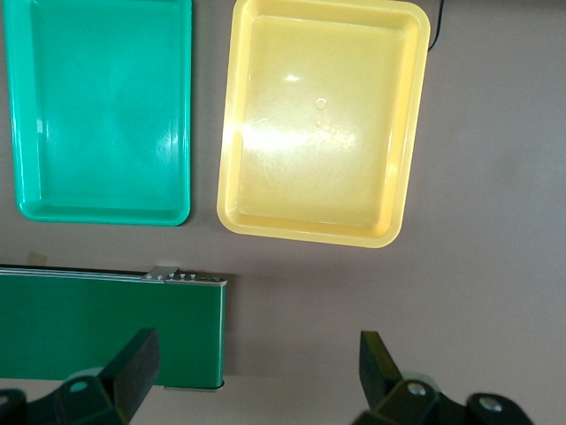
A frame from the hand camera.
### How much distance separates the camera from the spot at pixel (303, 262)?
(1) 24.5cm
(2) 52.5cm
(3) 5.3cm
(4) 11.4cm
2

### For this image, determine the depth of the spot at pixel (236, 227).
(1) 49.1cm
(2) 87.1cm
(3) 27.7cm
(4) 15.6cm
1

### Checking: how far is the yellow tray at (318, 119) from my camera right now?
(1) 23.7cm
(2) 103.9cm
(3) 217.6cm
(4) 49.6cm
4

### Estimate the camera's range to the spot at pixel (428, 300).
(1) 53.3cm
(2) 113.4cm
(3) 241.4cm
1

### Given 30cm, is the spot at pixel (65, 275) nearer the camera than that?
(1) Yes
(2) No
2

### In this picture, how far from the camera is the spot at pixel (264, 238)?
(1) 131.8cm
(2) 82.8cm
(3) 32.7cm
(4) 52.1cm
4

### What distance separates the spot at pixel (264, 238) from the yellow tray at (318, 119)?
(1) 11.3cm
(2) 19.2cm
2

